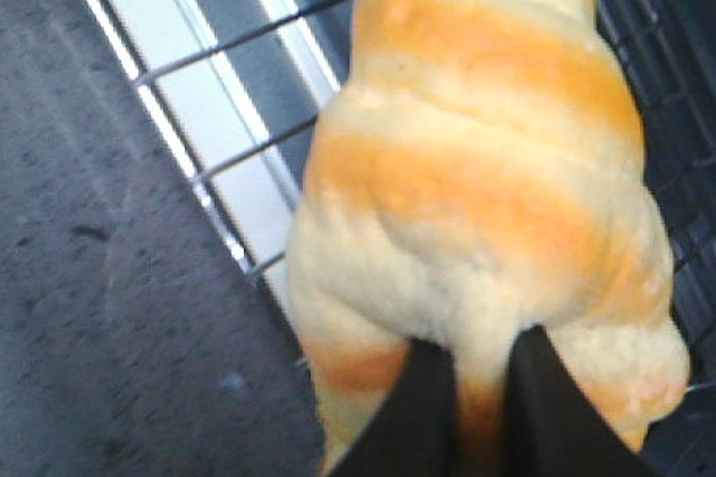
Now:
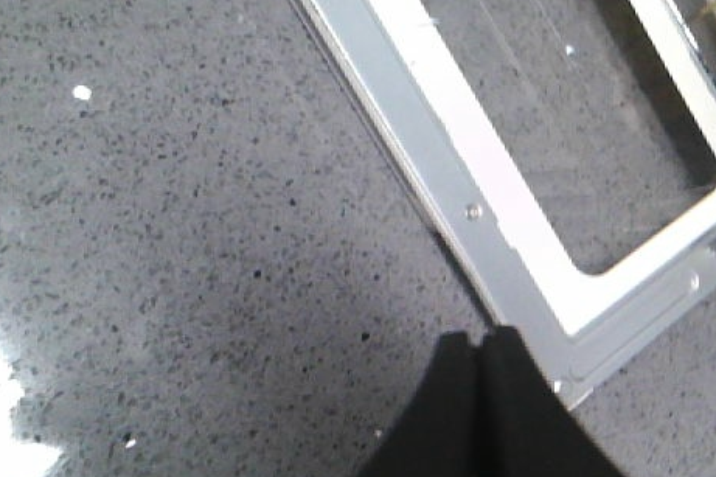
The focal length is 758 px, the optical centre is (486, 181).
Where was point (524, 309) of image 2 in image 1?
out of view
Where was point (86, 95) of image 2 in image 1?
out of view
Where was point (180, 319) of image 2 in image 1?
out of view
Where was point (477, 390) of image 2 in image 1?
on the gripper
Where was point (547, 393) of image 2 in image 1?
on the gripper
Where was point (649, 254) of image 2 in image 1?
out of view
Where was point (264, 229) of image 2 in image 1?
out of view
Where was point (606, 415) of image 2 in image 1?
out of view
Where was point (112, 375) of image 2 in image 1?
out of view
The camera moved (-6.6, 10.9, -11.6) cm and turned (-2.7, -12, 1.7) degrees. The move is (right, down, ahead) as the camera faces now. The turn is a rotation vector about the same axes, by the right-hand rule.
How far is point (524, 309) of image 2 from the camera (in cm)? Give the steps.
Match in image 1: out of view, so can't triangulate
Depth ~ 28.9 cm
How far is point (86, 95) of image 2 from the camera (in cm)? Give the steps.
Match in image 1: out of view, so can't triangulate
Depth ~ 26.6 cm
